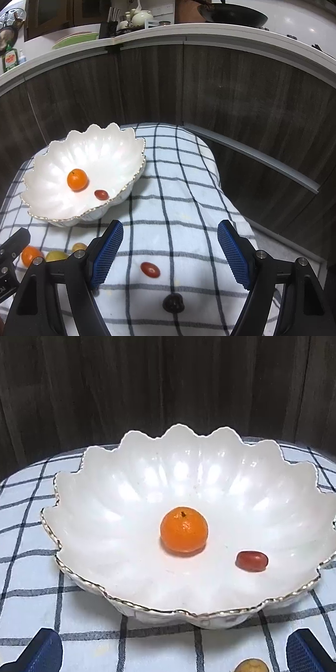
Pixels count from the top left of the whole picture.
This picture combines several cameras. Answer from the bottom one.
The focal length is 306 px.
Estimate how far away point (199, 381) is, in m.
0.665
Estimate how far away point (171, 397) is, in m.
0.753
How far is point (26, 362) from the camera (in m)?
0.438
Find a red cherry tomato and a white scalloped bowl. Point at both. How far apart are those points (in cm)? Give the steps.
Red cherry tomato: pixel (251, 561), depth ≈ 27.6 cm
White scalloped bowl: pixel (128, 489), depth ≈ 35.7 cm
Gap in the image plane ≈ 15.0 cm
Depth gap = 35.7 - 27.6 = 8.1 cm
Distance = sqrt(gap in the image plane^2 + depth gap^2) = sqrt(15.0^2 + 8.1^2) = 17.0 cm
